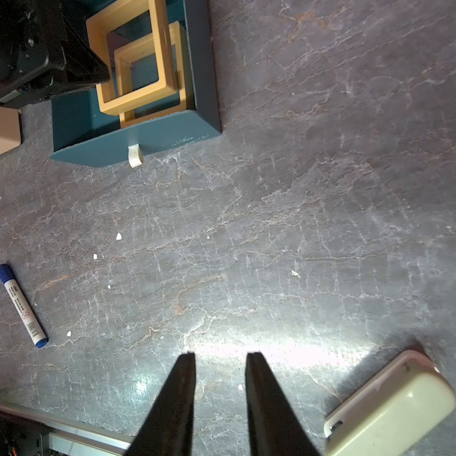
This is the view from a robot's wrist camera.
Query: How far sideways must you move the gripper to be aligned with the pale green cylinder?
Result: Roughly 4.8 inches right.
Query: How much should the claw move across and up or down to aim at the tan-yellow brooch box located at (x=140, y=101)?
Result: The move is 3.1 inches left and 2.9 inches up.
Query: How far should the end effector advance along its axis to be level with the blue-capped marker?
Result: Still 9.0 inches.
